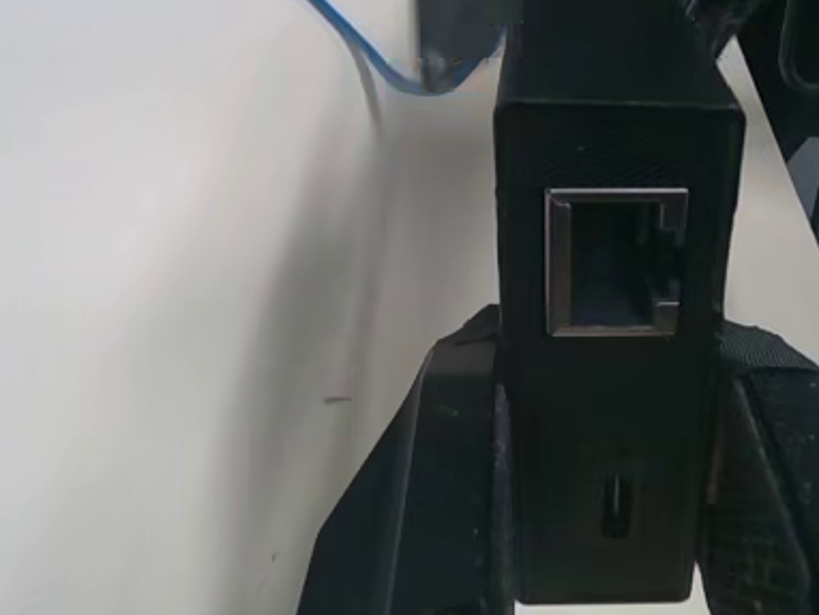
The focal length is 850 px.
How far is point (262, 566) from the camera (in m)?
0.17
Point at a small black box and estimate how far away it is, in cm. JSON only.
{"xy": [616, 112], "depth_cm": 7.1}
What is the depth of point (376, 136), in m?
0.30
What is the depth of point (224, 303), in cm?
22.7
